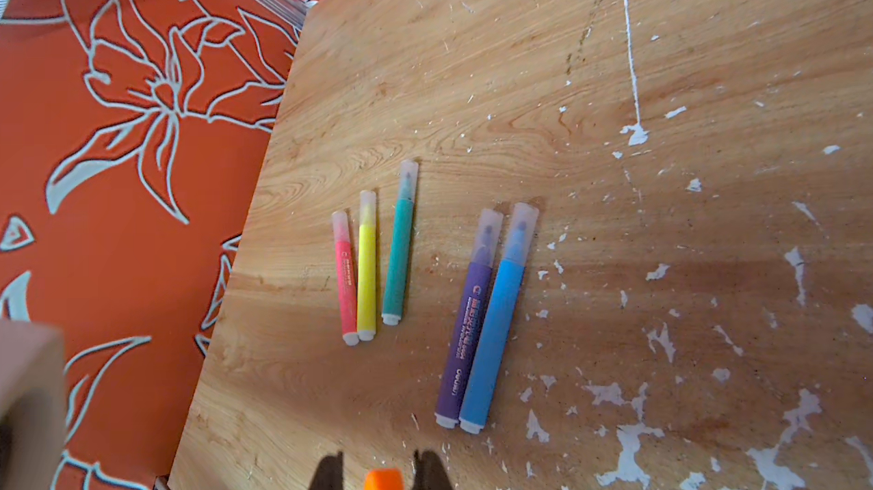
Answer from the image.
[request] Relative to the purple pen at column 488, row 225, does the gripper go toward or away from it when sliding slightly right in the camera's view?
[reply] toward
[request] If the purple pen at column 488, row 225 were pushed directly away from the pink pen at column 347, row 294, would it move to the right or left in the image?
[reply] right
